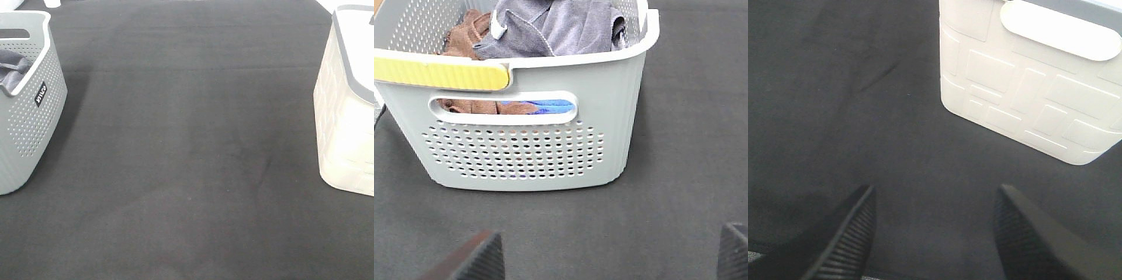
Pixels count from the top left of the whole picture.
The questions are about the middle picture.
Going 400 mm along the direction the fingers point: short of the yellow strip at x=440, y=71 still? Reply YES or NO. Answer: NO
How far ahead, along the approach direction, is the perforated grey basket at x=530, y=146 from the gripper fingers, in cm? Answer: 24.6 cm
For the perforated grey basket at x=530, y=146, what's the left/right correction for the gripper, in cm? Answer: left by 7.3 cm
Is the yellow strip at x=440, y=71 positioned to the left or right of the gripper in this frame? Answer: left
